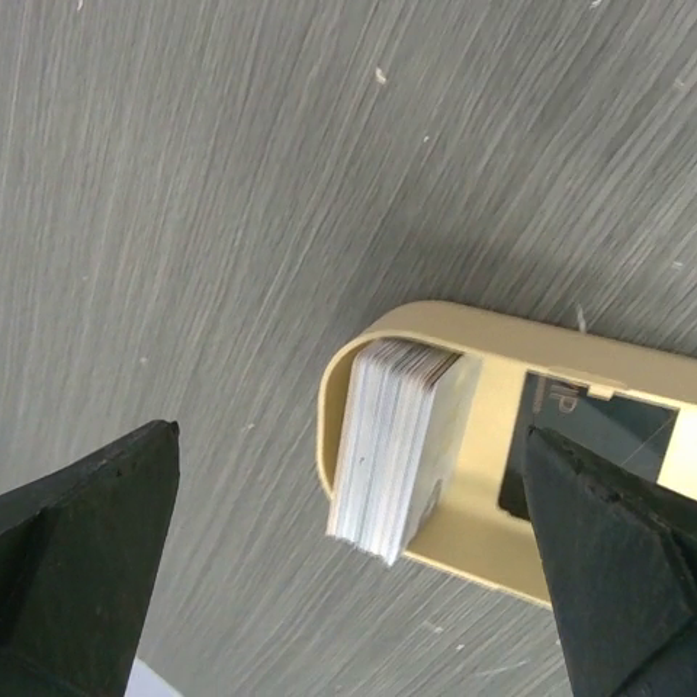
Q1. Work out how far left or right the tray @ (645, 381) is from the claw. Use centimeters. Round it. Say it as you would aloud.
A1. nine centimetres to the right

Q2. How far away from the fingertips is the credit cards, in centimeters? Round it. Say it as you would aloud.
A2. eight centimetres

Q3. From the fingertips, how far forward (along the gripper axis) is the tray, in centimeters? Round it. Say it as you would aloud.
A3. four centimetres

